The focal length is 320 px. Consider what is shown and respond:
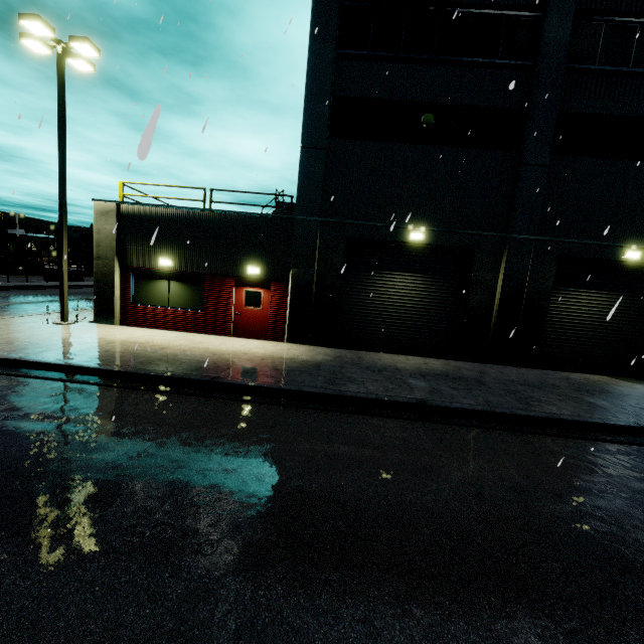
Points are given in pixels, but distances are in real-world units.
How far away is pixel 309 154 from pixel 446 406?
391 inches

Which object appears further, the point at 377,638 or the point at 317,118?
the point at 317,118

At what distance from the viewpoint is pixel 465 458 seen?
576 cm

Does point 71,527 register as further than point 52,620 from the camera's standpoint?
Yes

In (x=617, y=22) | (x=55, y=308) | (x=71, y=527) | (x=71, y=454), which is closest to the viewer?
(x=71, y=527)

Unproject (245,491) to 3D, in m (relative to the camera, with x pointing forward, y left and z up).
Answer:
(4.34, 1.04, -2.29)

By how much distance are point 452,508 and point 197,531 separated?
10.7ft

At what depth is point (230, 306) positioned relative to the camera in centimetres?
1308

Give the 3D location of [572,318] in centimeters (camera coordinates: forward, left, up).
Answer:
(1273, -988, 14)

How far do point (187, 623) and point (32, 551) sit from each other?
1829 millimetres

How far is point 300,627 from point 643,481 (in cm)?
638

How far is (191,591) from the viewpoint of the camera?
294 cm

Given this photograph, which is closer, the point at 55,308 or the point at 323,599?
the point at 323,599

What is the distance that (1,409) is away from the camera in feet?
19.6

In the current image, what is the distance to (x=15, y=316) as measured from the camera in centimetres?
1305

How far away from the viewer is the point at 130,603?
2787 millimetres

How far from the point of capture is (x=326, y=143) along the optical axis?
39.1 feet

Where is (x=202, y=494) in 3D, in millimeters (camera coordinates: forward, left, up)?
(4207, 1558, -2255)

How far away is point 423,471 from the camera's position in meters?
5.22

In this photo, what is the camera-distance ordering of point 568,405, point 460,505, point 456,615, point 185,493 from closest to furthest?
point 456,615 → point 185,493 → point 460,505 → point 568,405

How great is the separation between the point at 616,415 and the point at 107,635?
34.6ft

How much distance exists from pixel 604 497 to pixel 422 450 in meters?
2.71

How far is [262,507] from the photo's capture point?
407 centimetres
